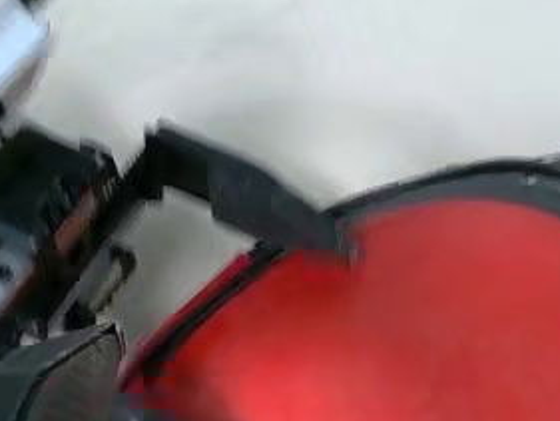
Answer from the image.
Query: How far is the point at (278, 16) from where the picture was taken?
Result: Approximately 36.9 cm
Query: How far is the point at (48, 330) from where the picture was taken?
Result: Approximately 23.3 cm
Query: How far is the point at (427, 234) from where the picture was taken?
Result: Approximately 23.9 cm
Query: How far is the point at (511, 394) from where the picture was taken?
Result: Approximately 20.3 cm
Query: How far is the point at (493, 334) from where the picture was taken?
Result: Approximately 21.4 cm
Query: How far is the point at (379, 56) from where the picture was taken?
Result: Approximately 32.8 cm
